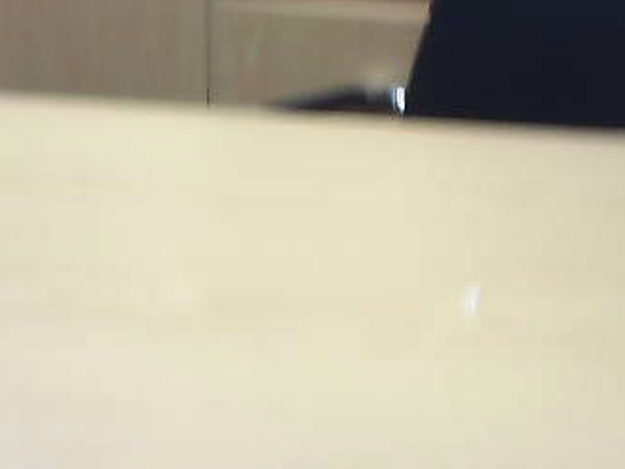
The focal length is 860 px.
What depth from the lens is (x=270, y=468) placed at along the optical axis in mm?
419

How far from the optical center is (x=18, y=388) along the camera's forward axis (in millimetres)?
476

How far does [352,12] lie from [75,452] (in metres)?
1.351

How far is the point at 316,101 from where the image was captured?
1.521 m

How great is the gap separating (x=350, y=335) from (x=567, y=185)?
0.361 meters

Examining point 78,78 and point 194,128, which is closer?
point 194,128

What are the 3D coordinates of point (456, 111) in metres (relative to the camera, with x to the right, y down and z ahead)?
(0.237, -0.203, 1.398)

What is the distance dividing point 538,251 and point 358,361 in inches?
8.68

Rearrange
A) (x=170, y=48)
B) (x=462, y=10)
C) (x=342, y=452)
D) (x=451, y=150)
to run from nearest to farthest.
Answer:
(x=342, y=452)
(x=451, y=150)
(x=462, y=10)
(x=170, y=48)

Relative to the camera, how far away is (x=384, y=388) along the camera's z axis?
0.484 meters

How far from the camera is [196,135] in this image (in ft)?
2.923

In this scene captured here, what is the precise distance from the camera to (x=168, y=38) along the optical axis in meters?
1.660

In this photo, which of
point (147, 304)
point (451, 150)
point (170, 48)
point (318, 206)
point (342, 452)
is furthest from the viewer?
point (170, 48)

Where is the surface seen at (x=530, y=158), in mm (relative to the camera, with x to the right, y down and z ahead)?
(226, -78, 875)

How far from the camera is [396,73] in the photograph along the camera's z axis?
5.379 ft

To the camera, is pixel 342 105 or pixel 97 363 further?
pixel 342 105

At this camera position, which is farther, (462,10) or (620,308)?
(462,10)

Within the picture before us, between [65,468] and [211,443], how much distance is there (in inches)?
2.60

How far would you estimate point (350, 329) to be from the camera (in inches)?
21.34

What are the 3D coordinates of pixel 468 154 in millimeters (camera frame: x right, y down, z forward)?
(160, -82, 876)

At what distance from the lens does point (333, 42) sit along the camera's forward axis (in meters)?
1.635

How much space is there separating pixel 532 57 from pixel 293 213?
0.760 m

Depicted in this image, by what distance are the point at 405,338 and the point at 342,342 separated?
0.039 m
